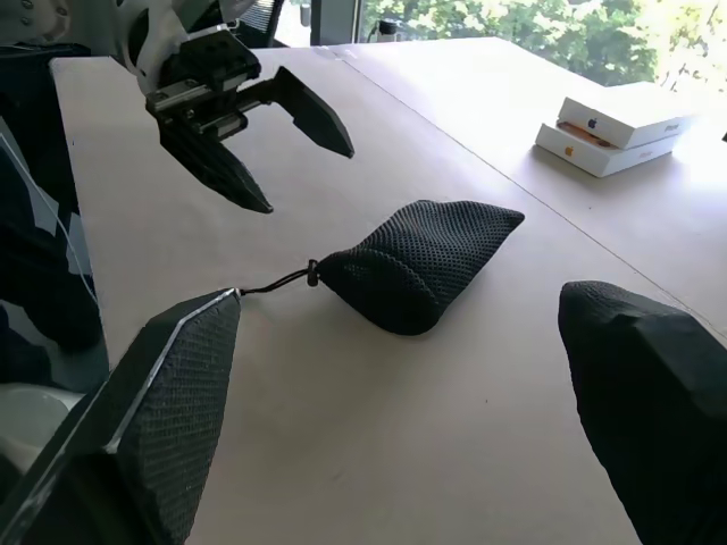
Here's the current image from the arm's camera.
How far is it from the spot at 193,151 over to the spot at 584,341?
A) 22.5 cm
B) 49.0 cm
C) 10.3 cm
A)
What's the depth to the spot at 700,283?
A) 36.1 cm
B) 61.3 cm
A)
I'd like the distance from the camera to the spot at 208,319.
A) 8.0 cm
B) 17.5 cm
A)
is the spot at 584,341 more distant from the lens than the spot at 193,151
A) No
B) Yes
A)
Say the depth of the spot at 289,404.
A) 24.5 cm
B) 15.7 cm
A)
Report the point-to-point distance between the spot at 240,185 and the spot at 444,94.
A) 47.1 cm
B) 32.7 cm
A)
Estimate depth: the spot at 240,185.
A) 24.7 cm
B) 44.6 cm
A)
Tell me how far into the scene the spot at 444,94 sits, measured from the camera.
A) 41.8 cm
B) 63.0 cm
B)
